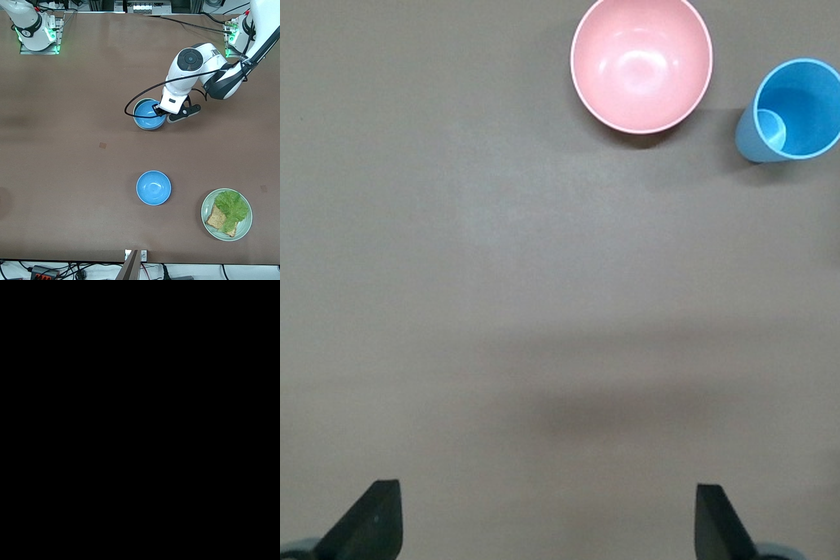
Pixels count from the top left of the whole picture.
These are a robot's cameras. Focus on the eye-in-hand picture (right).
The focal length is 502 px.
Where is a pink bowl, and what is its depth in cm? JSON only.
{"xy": [640, 62], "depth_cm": 51.3}
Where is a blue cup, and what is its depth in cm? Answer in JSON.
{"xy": [799, 112], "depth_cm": 49.1}
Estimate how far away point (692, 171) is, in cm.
54.0
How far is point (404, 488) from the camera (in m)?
0.588
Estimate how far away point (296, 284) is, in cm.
55.8
